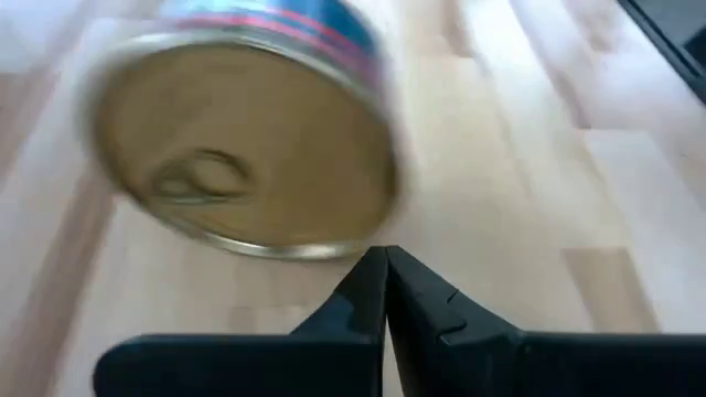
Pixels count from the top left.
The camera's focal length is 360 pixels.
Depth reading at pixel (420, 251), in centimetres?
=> 14.4 cm
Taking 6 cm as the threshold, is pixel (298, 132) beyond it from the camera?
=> yes
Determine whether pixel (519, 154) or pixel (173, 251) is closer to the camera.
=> pixel (173, 251)
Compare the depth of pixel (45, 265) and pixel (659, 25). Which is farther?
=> pixel (659, 25)
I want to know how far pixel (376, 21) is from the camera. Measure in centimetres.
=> 22.6 cm
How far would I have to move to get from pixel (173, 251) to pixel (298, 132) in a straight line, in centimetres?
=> 7.5 cm
